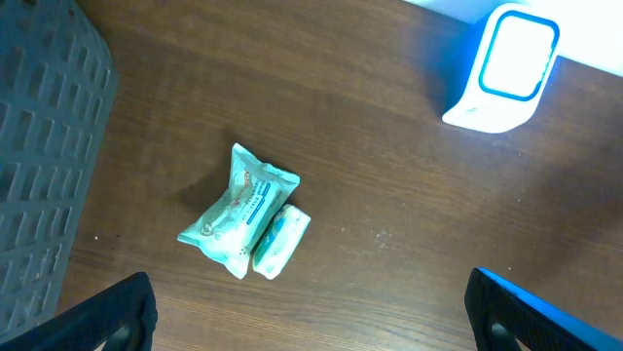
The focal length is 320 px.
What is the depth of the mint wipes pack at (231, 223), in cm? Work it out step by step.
True size ≈ 11.7 cm
Opposite edges: (210, 258), (268, 164)
Size in pixels = √((268 - 210)² + (258 - 164)²) = 110 px
Distance from the camera = focal length × true size / size in pixels = 320 × 11.7 / 110 = 34.0 cm
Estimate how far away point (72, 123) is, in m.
0.273
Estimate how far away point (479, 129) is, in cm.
40.8
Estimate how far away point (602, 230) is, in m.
0.432
